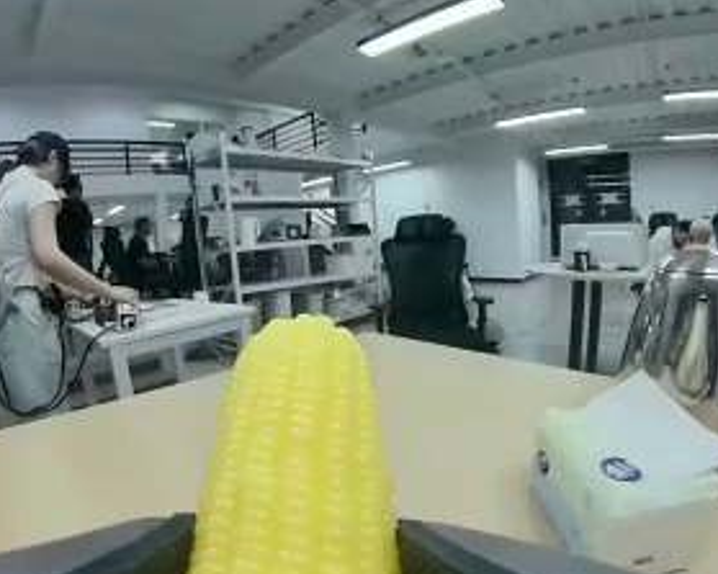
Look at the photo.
How far is pixel (x=294, y=168) from where the picture was taken? Reply in plain English. Along the camera's viewing axis, pixel (x=294, y=168) is 13 ft out.
Which is nearer in depth, pixel (x=86, y=415) or the white paper box located at (x=624, y=459)? Reply in plain English. Of pixel (x=86, y=415) and the white paper box located at (x=624, y=459), the lower depth value goes to the white paper box located at (x=624, y=459).
How far does pixel (x=505, y=256) lie from the point of view of this shot? Reply in plain English. From the look of it, pixel (x=505, y=256) is 17 ft from the camera.
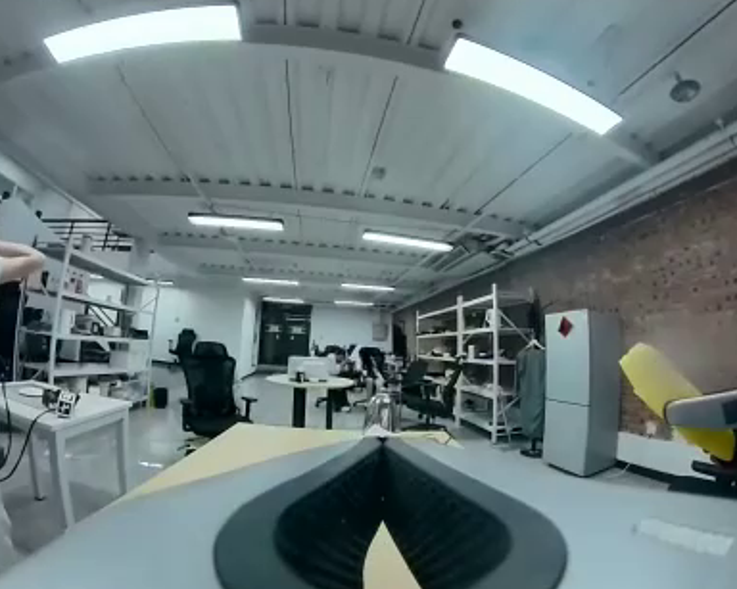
How far is pixel (x=515, y=457) from where the picture was taken? Reply in plain English. Along the camera's viewing axis, pixel (x=515, y=457) is 8 ft out.
Which is nearer in depth, pixel (x=261, y=137) or pixel (x=304, y=432)? Reply in plain English. Of pixel (x=261, y=137) and pixel (x=304, y=432), the lower depth value goes to pixel (x=304, y=432).
How far does pixel (x=250, y=81) lie from the point of view of this shot? Reply in plain English. From the look of it, pixel (x=250, y=81) is 5 ft from the camera.
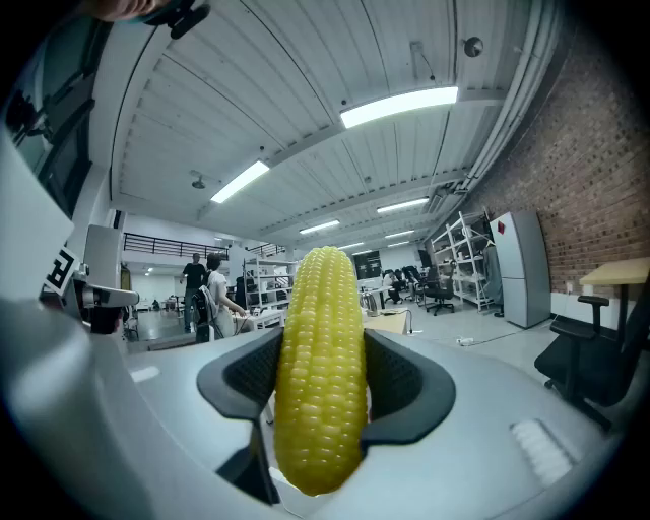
How far is pixel (x=244, y=295) from where the picture was taken? Reply in plain English. Along the camera's viewing axis, pixel (x=244, y=295) is 13 ft out.
Which is nearer in depth, pixel (x=349, y=205) or pixel (x=246, y=146)? Reply in plain English. Of pixel (x=349, y=205) and pixel (x=246, y=146), the lower depth value goes to pixel (x=246, y=146).
How far does pixel (x=432, y=191) lie from the point of view of this shot? Reply in plain English. From the look of it, pixel (x=432, y=191) is 11 ft from the camera.
